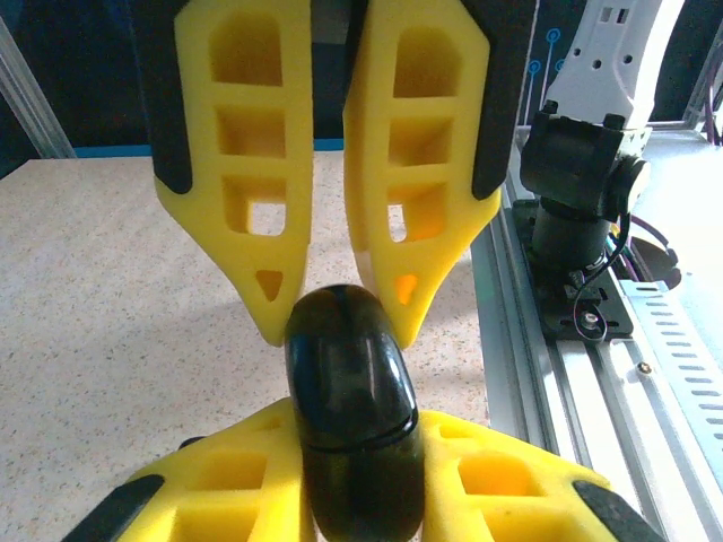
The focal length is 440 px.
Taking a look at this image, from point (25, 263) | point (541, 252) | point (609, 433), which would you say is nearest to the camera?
point (609, 433)

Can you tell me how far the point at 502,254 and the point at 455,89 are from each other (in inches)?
16.09

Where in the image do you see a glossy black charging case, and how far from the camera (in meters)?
(350, 373), 0.066 meters

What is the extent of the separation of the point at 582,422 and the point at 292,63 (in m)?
0.318

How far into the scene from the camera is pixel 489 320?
394mm

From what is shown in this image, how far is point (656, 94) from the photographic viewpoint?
600 millimetres

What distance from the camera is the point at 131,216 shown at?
56.2cm

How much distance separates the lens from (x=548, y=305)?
0.376 metres

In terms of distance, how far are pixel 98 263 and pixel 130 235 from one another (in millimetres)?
53

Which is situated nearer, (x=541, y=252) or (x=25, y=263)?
(x=541, y=252)

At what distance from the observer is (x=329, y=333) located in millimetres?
71

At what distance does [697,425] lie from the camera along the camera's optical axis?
293mm

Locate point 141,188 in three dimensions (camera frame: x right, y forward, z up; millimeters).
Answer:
(-311, 618, 116)

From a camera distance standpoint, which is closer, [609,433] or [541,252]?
[609,433]

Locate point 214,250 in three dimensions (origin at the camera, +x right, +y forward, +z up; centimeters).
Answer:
(-2.5, 7.5, 0.3)

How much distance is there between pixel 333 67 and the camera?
25.00 inches

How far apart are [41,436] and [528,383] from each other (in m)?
0.374

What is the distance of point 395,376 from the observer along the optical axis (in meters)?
0.069
